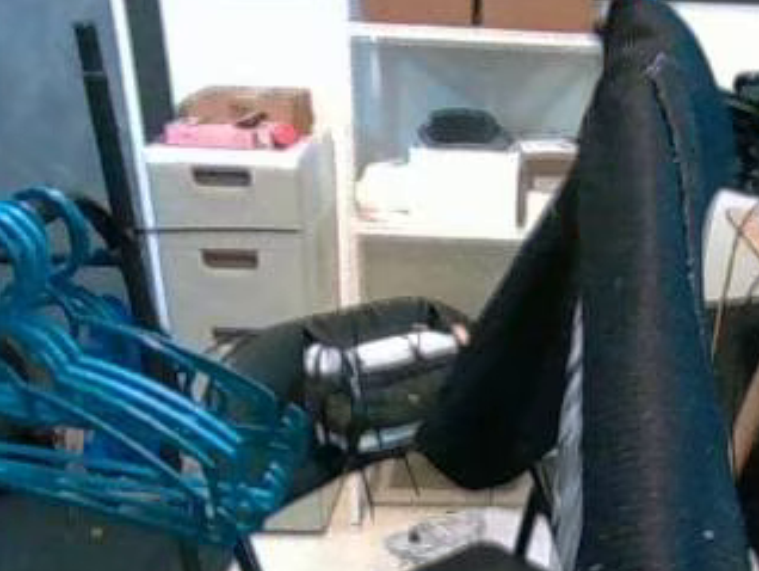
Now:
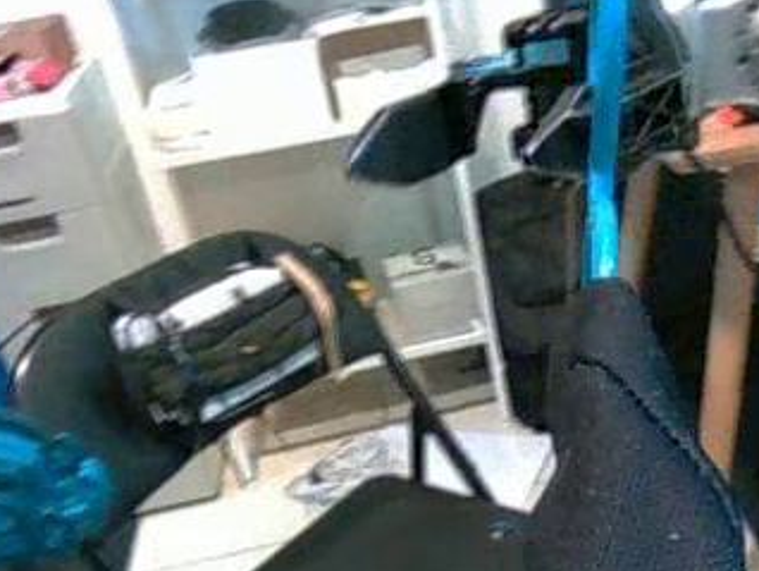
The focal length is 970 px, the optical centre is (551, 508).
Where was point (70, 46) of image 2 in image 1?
[310, 116]
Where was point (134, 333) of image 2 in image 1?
[322, 360]
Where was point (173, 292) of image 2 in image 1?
[360, 334]
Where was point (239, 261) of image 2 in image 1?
[420, 322]
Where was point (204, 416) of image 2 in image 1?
[359, 446]
